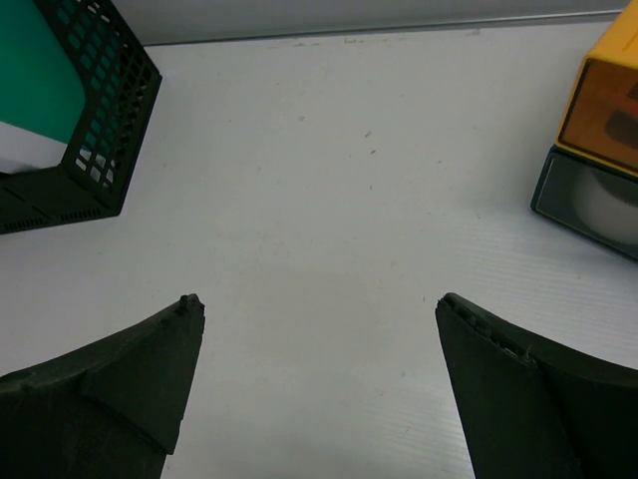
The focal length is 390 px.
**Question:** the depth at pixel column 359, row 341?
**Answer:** ~31.7 cm

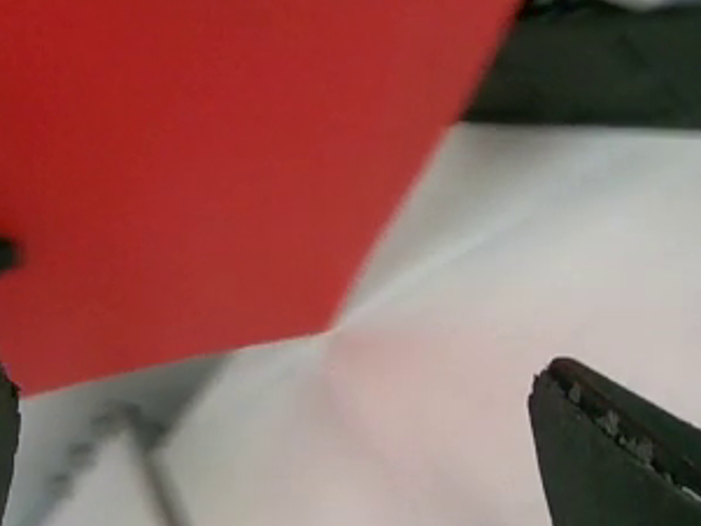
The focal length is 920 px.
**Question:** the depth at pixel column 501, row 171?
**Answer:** ~50.7 cm

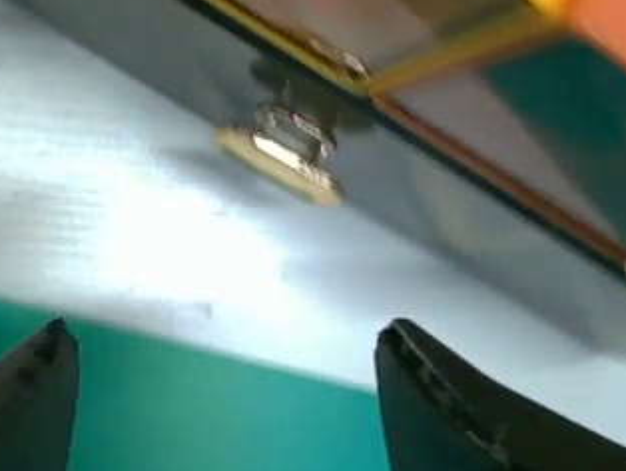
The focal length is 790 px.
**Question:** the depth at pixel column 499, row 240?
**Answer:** ~23.3 cm

